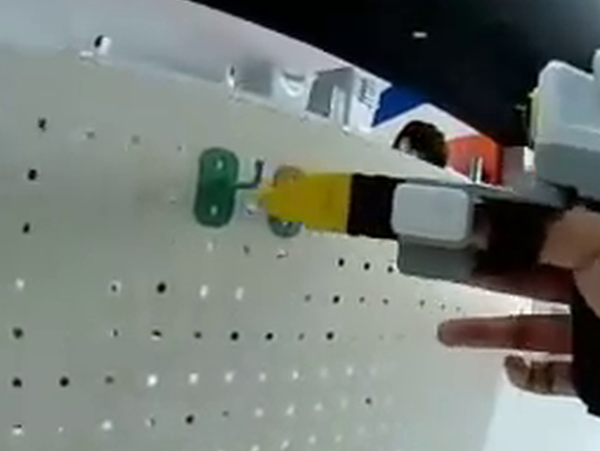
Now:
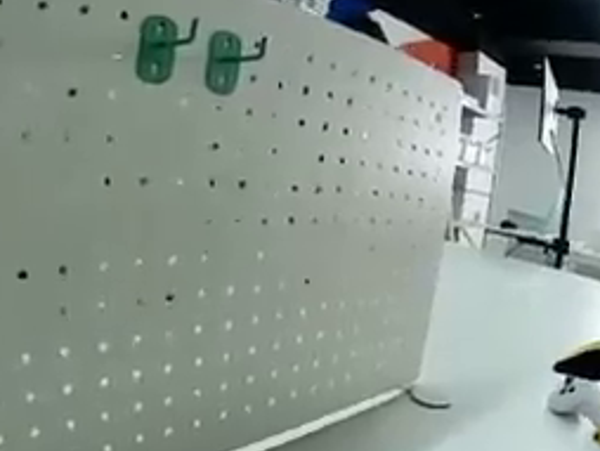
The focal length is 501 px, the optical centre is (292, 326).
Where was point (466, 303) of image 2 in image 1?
[513, 420]
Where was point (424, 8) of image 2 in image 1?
[470, 103]
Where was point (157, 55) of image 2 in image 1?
[217, 194]
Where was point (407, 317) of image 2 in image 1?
out of view
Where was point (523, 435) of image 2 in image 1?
out of view
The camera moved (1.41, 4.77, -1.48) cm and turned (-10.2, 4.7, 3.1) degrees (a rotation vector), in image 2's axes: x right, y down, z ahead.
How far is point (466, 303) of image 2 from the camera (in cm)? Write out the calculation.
Same point in image 1: (513, 420)
Lens distortion: too large to triangulate
Depth by eye ≈ 107.5 cm
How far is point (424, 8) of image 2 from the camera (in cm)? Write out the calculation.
Same point in image 1: (470, 103)
Lens distortion: too large to triangulate
Depth by eye ≈ 352.9 cm
